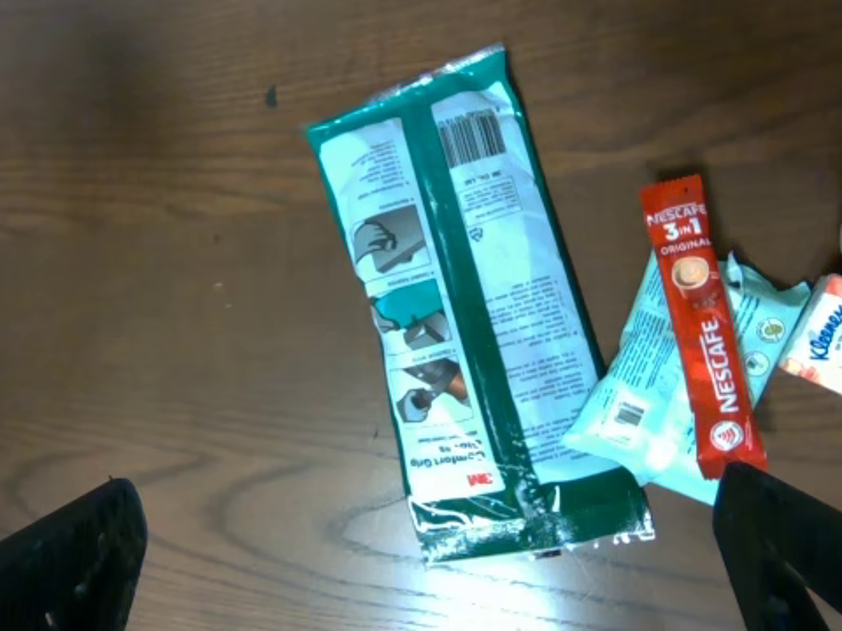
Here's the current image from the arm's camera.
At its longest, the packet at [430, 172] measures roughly 0.301 m.
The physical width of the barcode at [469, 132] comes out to 0.036 m.
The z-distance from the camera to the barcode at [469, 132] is 0.346 m.
